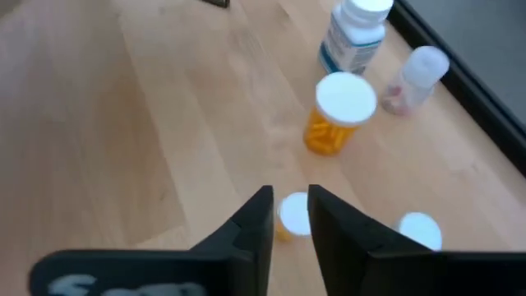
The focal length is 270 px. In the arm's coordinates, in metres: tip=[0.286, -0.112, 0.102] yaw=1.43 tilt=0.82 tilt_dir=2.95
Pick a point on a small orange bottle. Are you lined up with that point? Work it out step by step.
Small orange bottle: pixel (292, 217)
Where the gripper would land if it went straight down: (277, 220)
Offset right in the image ≈ 0.009 m
Offset up in the image ≈ 0.001 m
Image right, in the arm's axes = (cos(yaw), sin(yaw)) = (cos(1.43), sin(1.43)) = (0.140, 0.990)
Image up, in the arm's axes = (-sin(yaw), cos(yaw)) = (-0.990, 0.140)
Move = offset right × image right + offset up × image up = 0.009 × (0.140, 0.990) + 0.001 × (-0.990, 0.140) = (0.000, 0.009) m
New position = tip + move = (0.286, -0.112) + (0.000, 0.009) = (0.286, -0.103) m
Length of the move = √(0.000² + 0.009²) = 0.009 m
Lined up (within 0.02 m)? 0.009 < 0.02, so yes
